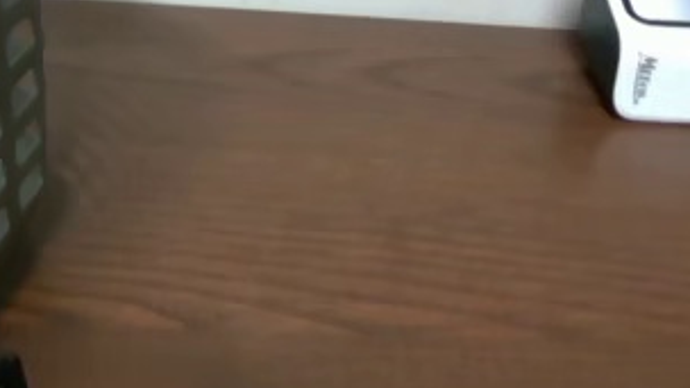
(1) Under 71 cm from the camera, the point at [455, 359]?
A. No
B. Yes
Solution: B
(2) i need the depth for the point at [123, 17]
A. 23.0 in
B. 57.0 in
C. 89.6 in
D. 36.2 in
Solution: A
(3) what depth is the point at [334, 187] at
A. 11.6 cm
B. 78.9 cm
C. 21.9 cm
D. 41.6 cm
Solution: D
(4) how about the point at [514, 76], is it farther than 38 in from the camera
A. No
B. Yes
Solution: A
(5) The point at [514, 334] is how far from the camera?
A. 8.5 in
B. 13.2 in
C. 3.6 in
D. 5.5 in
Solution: B
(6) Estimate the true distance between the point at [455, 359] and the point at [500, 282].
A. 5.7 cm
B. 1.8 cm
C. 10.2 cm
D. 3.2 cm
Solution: A
